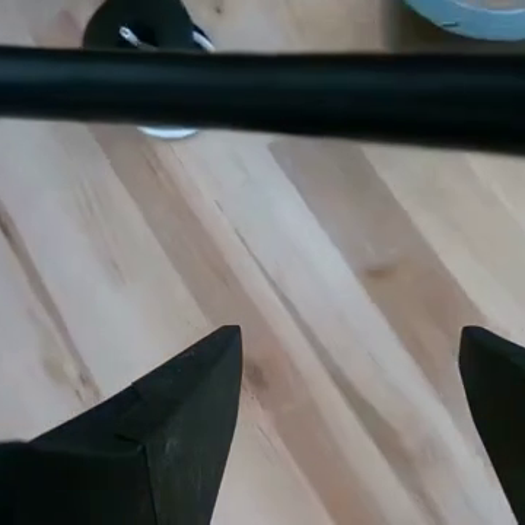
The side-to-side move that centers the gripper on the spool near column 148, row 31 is 10 cm to the left.
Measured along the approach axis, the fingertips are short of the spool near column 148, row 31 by 19 cm.
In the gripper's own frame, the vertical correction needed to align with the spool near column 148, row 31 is 8 cm up.
